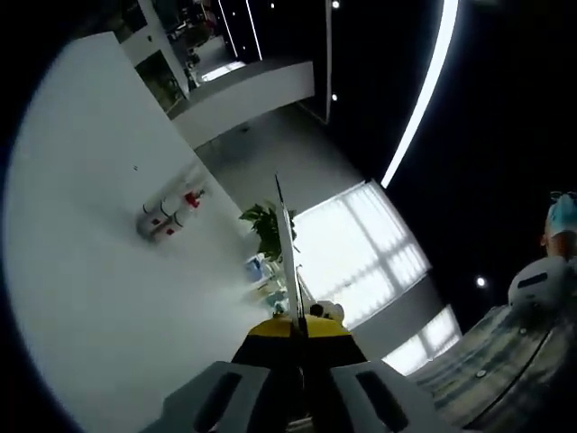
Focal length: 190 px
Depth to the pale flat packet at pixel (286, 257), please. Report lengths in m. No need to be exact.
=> About 0.1 meters.
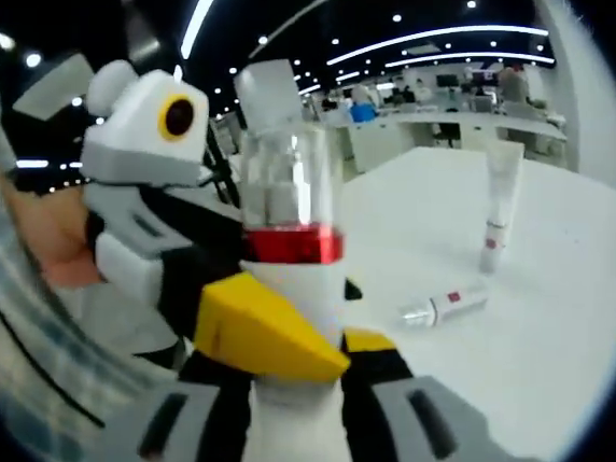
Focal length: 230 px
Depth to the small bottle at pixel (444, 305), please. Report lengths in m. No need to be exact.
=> About 0.2 meters.
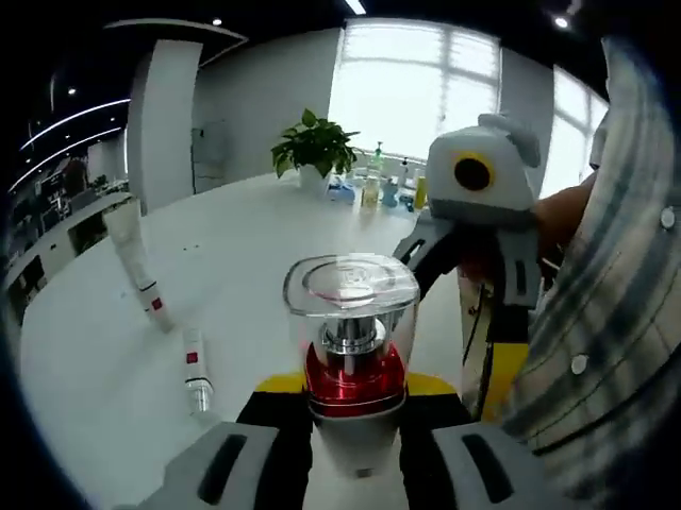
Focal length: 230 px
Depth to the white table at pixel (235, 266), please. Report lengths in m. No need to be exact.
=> About 0.4 meters.
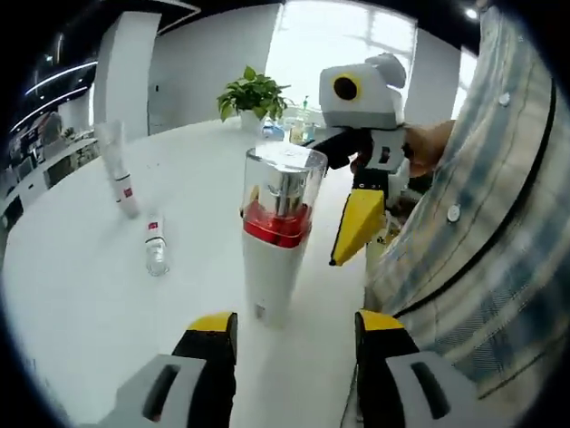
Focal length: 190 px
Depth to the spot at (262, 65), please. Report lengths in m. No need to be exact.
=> About 1.9 meters.
